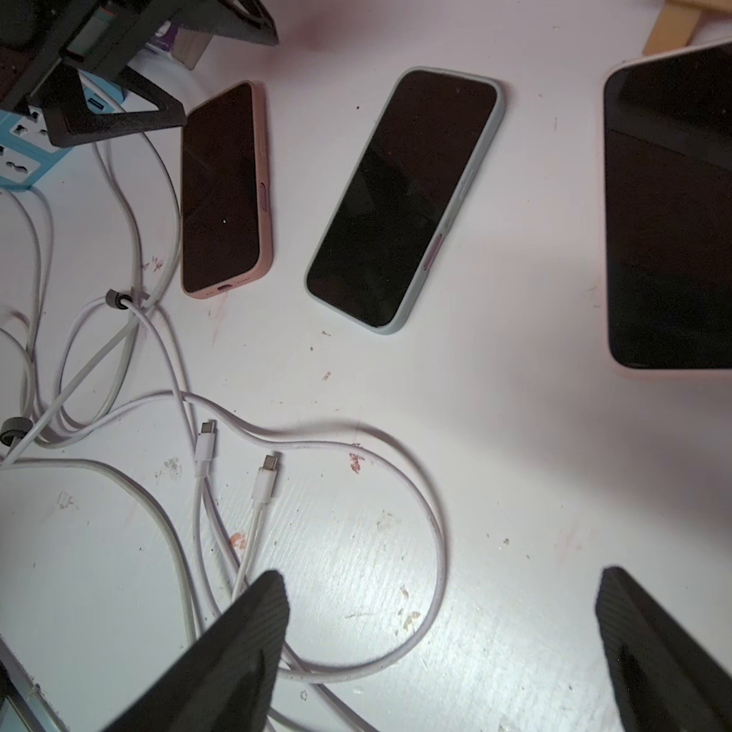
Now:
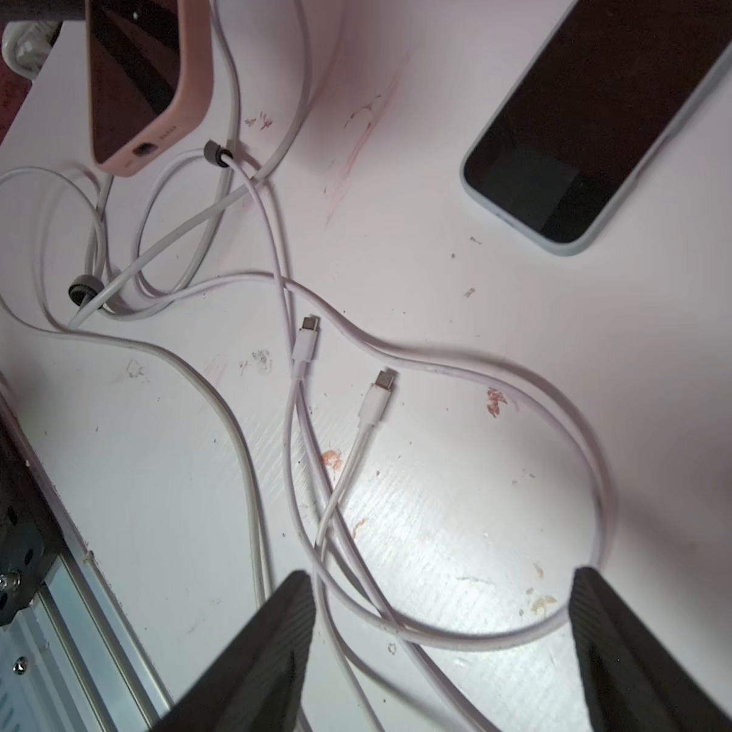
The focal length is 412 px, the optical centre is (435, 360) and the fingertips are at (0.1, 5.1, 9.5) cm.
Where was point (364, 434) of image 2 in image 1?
[258, 512]
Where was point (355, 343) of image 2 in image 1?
[243, 437]
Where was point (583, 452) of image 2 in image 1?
[418, 489]
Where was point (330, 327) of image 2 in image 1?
[224, 427]
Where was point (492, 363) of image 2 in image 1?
[351, 430]
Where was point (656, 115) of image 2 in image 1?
[429, 220]
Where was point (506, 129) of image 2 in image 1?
[331, 245]
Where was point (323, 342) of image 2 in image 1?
[221, 441]
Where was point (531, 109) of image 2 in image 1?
[346, 228]
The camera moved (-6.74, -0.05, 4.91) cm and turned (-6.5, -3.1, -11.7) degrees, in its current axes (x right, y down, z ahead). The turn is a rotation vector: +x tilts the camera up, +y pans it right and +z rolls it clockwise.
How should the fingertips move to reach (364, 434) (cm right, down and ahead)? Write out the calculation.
Match in image 1: (258, 512)
Lens distortion: small
Without the rotation = (258, 512) rotated by (6.5, 3.1, 11.7) degrees = (267, 424)
Disparity in x = 267 - 364 = -97 px
Pixels from centre = 267 - 435 = -168 px
Depth = (focal length * move right - pixels from centre * move ahead) / disparity = (412 * (-6.74) - (-168) * 4.91) / (-97) = (-2776.88 - (-824.88)) / (-97) = -1952 / (-97) = 20.1 cm
Right of the camera ≈ -3.5 cm
Down from the camera ≈ 3.3 cm
From the fingertips = (right, down, depth) - fingertips = (-3.5, 3.3, 20.1) - (0.1, 5.1, 9.5) = (-3.6, -1.8, 10.6) cm
Is that point where the fingertips would close? no
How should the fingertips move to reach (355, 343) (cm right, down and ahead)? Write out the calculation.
Match in image 1: (243, 437)
Lens distortion: small
Without the rotation = (243, 437) rotated by (6.5, 3.1, 11.7) degrees = (265, 352)
Disparity in x = 265 - 355 = -90 px
Pixels from centre = 265 - 435 = -170 px
Depth = (focal length * move right - pixels from centre * move ahead) / disparity = (412 * (-6.74) - (-170) * 4.91) / (-90) = (-2776.88 - (-834.7)) / (-90) = -1942.18 / (-90) = 21.6 cm
Right of the camera = (x - centre x) * depth / focal length = (355 - 435) * 21.6 / 412 = -4.2 cm
Down from the camera = (y - centre y) * depth / focal length = (343 - 360) * 21.6 / 412 = -0.9 cm
From the fingertips = (right, down, depth) - fingertips = (-4.2, -0.9, 21.6) - (0.1, 5.1, 9.5) = (-4.3, -6.0, 12.1) cm
Is that point where the fingertips would close? no
